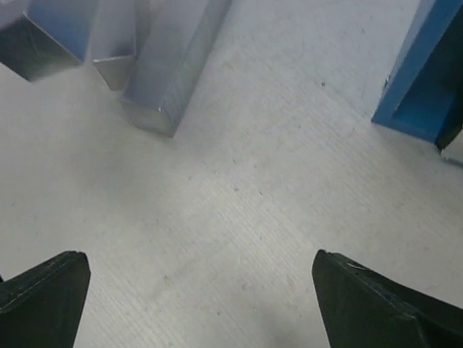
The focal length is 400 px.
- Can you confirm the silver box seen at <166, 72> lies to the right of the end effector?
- nope
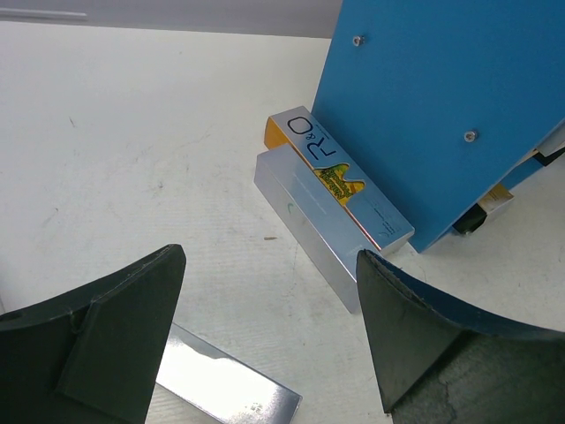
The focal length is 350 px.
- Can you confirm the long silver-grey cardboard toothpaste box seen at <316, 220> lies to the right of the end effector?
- yep
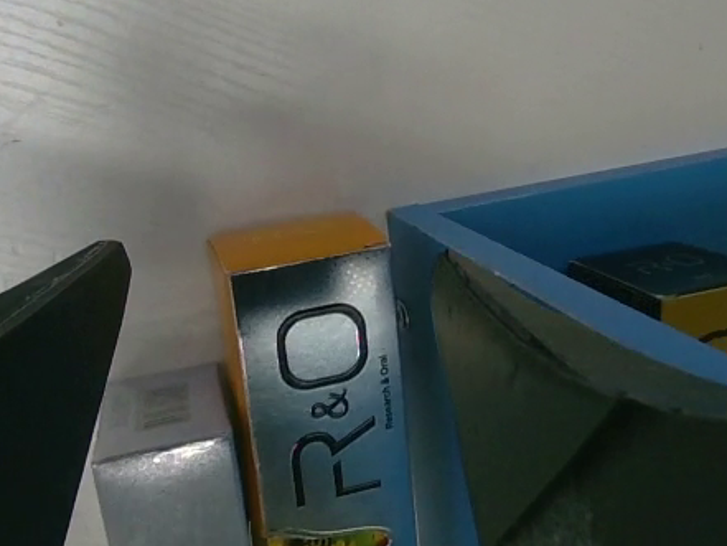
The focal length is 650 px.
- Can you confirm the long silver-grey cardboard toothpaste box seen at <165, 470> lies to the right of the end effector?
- nope
